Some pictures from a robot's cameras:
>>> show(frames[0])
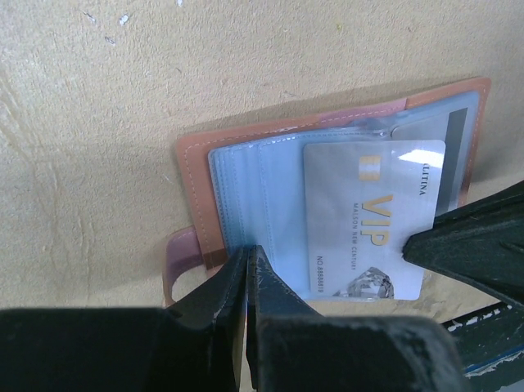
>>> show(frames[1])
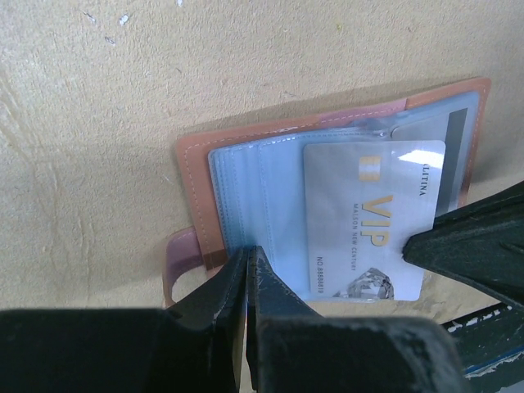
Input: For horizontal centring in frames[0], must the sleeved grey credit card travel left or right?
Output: left
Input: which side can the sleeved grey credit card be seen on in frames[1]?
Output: right
